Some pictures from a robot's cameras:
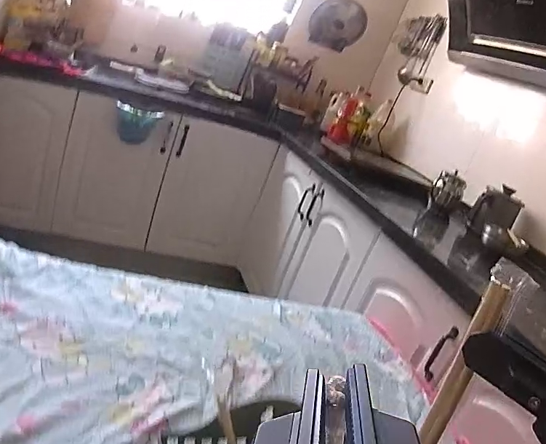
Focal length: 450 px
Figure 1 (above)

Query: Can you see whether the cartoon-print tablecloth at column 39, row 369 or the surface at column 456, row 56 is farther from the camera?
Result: The farther one is the surface at column 456, row 56.
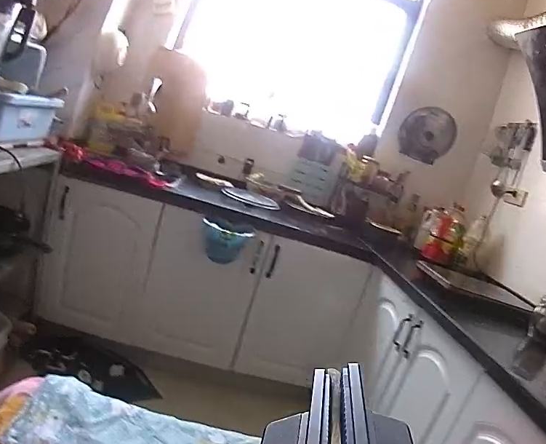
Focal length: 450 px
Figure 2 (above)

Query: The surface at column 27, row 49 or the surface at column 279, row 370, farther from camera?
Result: Farther: the surface at column 279, row 370
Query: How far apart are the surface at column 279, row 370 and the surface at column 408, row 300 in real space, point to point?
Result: Best guess: 2.2 feet.
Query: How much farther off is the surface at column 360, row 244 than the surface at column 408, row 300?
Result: Around 1.2 feet deeper.
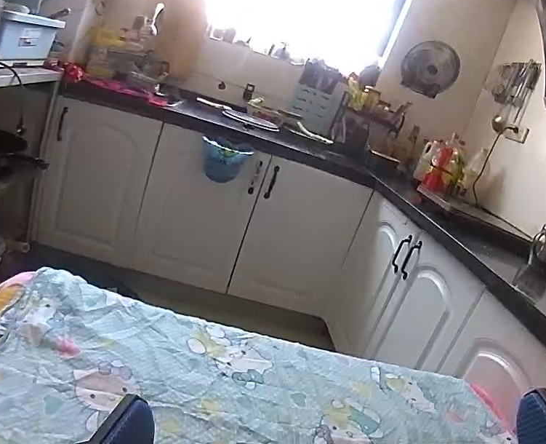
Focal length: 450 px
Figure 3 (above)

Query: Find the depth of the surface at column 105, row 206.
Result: I'd say 5.3 feet.
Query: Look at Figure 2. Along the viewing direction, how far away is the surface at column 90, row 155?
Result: 5.1 feet or so.
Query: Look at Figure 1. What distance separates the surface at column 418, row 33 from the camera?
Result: Somewhere near 6.7 feet.
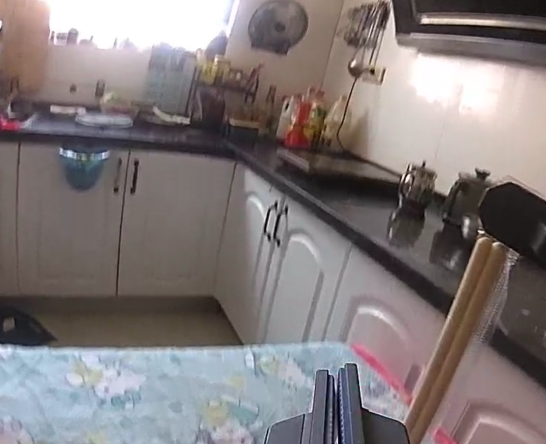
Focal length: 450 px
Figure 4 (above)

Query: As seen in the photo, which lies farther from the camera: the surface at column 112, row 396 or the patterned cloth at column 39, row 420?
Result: The surface at column 112, row 396 is further.
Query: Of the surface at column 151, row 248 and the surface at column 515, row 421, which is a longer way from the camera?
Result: That would be the surface at column 151, row 248.
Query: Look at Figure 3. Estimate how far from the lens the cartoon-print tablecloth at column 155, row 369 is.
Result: 1.7 feet from the camera.
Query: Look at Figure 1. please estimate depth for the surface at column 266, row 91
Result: 6.9 feet.
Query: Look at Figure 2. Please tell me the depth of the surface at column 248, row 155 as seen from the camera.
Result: Depth: 7.0 feet.
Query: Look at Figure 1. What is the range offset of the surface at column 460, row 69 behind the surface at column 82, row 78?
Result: Just about 0.8 feet.
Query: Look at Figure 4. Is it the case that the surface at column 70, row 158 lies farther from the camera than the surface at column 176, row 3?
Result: No.
